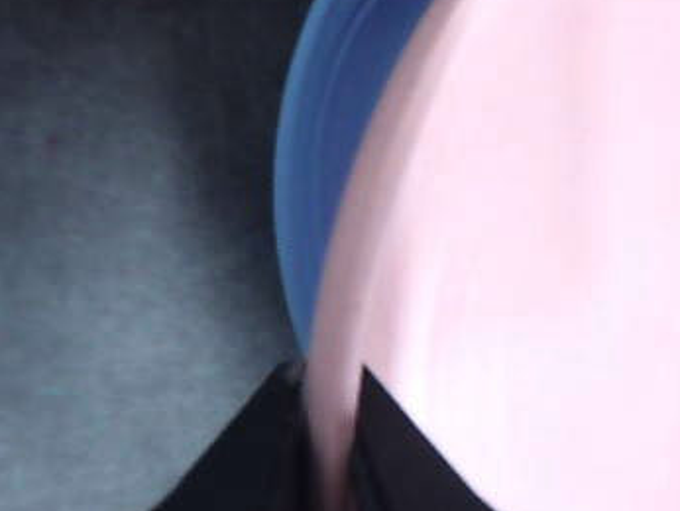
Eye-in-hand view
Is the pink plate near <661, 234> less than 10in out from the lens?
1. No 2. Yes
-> 2
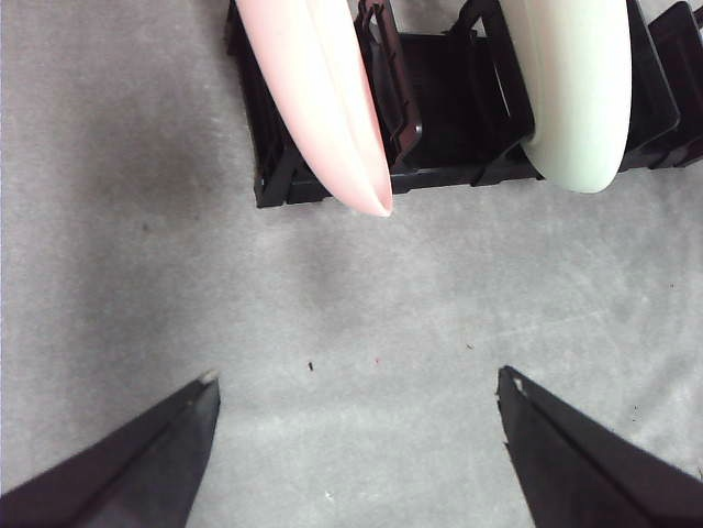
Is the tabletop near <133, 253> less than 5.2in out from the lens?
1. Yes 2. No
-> 2
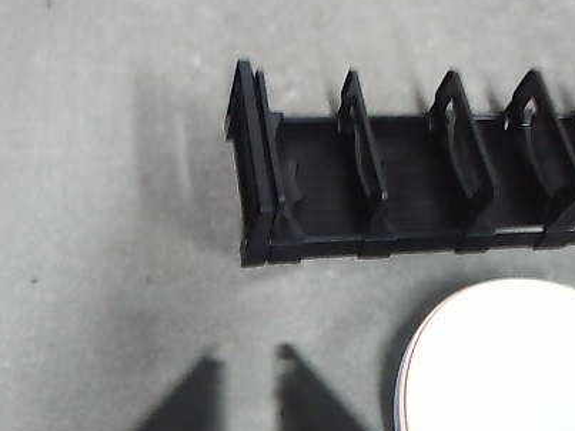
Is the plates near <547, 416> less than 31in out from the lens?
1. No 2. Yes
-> 2
